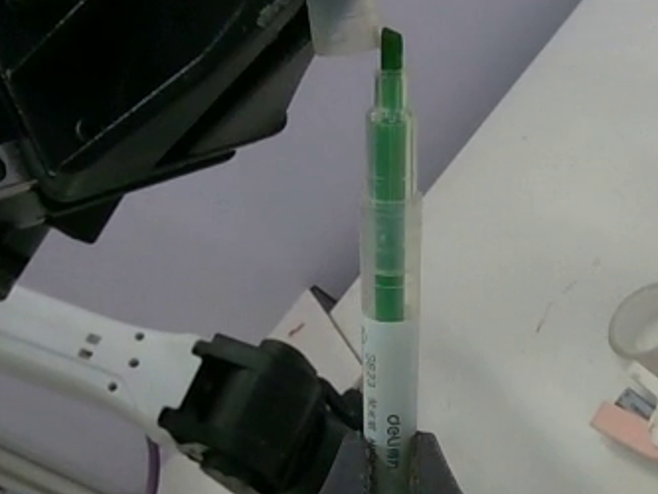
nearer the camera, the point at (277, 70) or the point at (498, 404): point at (277, 70)
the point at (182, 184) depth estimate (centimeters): 73.0
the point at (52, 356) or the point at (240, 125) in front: point at (240, 125)
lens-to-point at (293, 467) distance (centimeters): 45.8
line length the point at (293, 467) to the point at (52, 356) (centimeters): 15.5
